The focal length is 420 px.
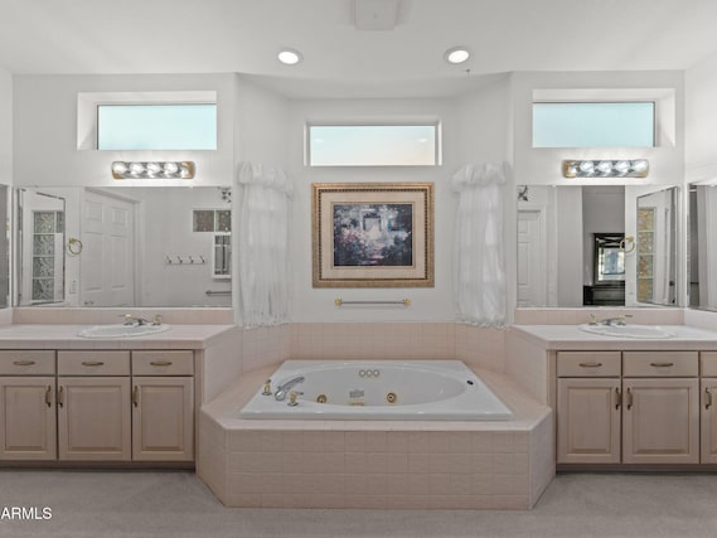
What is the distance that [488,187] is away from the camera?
3201 mm

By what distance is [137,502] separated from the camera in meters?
2.30

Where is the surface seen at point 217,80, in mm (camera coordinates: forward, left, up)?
(3169, 1061, 1424)

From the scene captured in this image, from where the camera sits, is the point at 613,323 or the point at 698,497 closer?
the point at 698,497

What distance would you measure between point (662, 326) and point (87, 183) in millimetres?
4415

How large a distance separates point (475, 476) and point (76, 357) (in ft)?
7.92

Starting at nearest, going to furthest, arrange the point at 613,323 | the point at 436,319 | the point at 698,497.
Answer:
1. the point at 698,497
2. the point at 613,323
3. the point at 436,319

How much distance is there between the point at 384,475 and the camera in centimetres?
217

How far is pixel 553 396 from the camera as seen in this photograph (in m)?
2.51

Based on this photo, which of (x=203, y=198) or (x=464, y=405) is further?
(x=203, y=198)

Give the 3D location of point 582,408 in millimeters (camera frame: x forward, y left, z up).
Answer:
(2491, -1345, -838)

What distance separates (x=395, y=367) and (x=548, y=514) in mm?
1381

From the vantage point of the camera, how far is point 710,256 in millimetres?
2899

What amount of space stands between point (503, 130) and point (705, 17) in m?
1.29

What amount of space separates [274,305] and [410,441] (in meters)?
1.61

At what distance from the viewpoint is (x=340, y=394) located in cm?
318

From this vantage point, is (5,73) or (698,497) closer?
(698,497)

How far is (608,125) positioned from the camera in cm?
328

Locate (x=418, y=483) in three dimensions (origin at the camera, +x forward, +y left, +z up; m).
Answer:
(2.16, -0.31, -1.11)

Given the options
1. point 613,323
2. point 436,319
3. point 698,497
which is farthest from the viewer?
point 436,319

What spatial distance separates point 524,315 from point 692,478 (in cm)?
134

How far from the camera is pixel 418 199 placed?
3511mm

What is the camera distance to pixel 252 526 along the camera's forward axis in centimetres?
207
